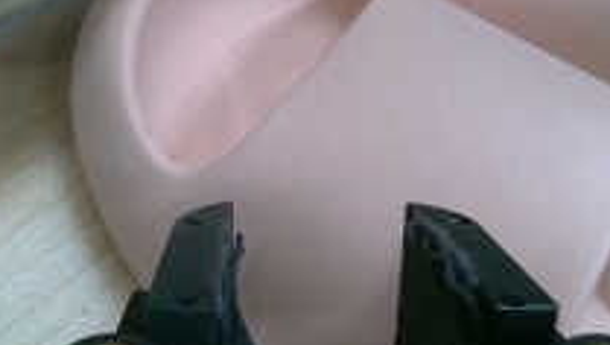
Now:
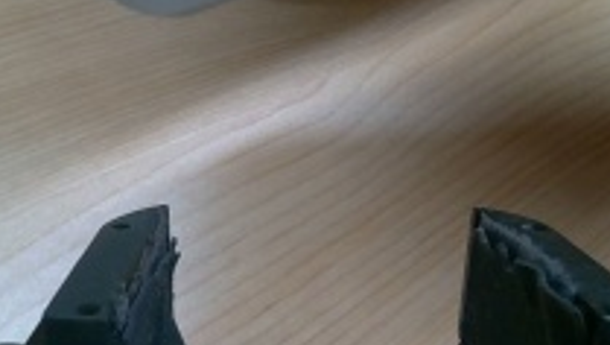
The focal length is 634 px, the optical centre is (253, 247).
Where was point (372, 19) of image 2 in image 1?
hidden
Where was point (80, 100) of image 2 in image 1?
out of view
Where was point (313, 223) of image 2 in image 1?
out of view
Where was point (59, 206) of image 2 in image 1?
out of view
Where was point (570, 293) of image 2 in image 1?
on the gripper
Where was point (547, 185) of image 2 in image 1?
hidden
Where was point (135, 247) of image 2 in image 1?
on the gripper
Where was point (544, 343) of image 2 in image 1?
on the gripper
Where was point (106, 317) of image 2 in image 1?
on the gripper
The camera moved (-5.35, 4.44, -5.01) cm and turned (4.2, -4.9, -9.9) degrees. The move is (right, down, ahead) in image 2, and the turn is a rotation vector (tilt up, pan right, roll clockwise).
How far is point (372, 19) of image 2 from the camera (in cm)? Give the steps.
Same point in image 1: hidden, so can't triangulate
Estimated depth ≈ 24.9 cm
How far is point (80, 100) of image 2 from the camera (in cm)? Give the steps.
Same point in image 1: out of view, so can't triangulate
Estimated depth ≈ 19.3 cm
